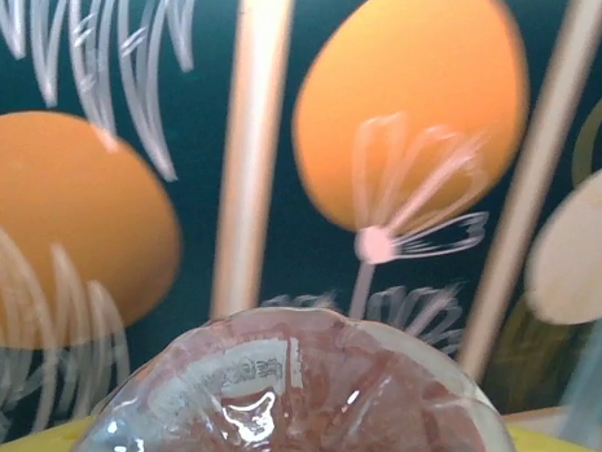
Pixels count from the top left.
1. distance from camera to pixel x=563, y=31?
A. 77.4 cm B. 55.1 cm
B.
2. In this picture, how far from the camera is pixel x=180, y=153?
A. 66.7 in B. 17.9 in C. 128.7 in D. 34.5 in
B.
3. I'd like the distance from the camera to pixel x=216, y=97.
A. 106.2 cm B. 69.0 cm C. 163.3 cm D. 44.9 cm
D.
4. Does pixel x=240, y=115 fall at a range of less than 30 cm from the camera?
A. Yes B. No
B.
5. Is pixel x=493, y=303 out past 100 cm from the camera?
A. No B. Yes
A.
